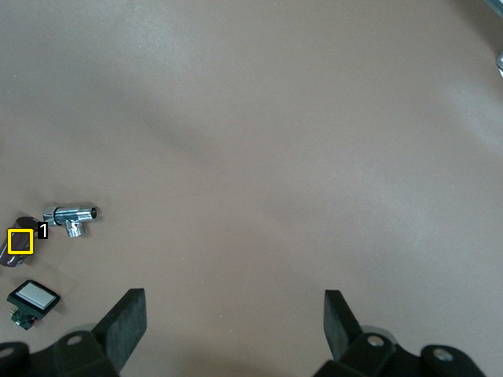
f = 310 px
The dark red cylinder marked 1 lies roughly 14 inches from the fingertips.
